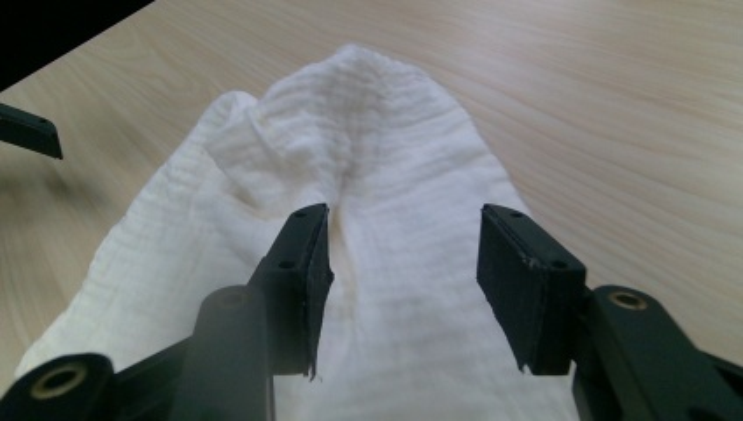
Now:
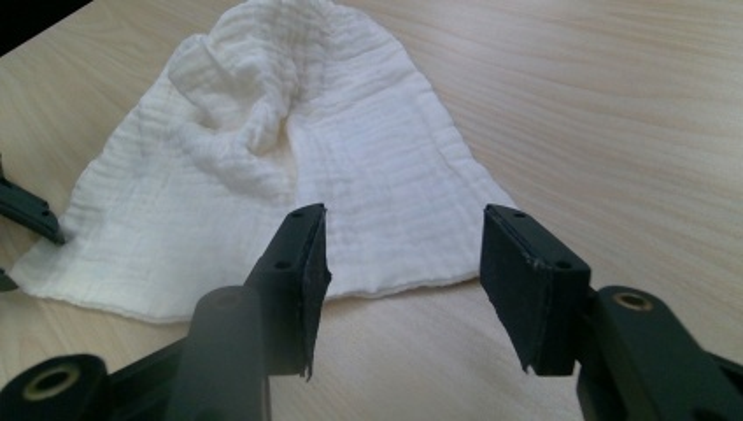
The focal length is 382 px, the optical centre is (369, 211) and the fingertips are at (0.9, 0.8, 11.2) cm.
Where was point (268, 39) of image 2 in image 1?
[323, 114]
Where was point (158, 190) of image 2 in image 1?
[188, 274]
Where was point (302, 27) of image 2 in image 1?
[358, 93]
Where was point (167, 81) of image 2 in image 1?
[201, 141]
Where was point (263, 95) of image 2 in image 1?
[315, 182]
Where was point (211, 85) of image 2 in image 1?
[254, 162]
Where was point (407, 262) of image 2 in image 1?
out of view
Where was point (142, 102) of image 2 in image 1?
[172, 162]
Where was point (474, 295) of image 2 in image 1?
out of view
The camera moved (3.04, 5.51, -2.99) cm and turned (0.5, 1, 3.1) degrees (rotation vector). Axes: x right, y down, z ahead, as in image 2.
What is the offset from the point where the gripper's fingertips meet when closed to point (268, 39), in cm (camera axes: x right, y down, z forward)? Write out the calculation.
In image 1: (323, 114)
Lens distortion: small
With the camera's turn undone = (323, 114) rotated by (-0.5, -1, -3.1) degrees = (311, 120)
Shift in y = 120 - 39 = 81 px
Pixels from centre = 120 - 211 = -91 px
Depth = (focal length * move down - pixels from centre * move ahead) / shift = (382 * 5.51 - (-91) * (-2.99)) / 81 = (2104.82 - 272.09) / 81 = 1832.73 / 81 = 22.6 cm
Right of the camera = (x - centre x) * depth / focal length = (268 - 369) * 22.6 / 382 = -6.0 cm
Down from the camera = (y - centre y) * depth / focal length = (39 - 211) * 22.6 / 382 = -10.2 cm
Offset = (right, down, depth) - fingertips = (-6.0, -10.2, 22.6) - (0.9, 0.8, 11.2) = (-6.9, -11.0, 11.4) cm
Between the fingers? no
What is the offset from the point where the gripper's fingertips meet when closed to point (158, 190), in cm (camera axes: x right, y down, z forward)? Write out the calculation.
In image 1: (188, 274)
Lens distortion: small
With the camera's turn undone = (188, 274) rotated by (-0.5, -1, -3.1) degrees = (183, 288)
Shift in y = 288 - 190 = 98 px
Pixels from centre = 288 - 211 = 77 px
Depth = (focal length * move down - pixels from centre * move ahead) / shift = (382 * 5.51 - 77 * (-2.99)) / 98 = (2104.82 - (-230.23)) / 98 = 2335.05 / 98 = 23.8 cm
Right of the camera: about -13.3 cm
Down from the camera: about -1.3 cm
Offset = (right, down, depth) - fingertips = (-13.3, -1.3, 23.8) - (0.9, 0.8, 11.2) = (-14.2, -2.1, 12.6) cm
Between the fingers? no
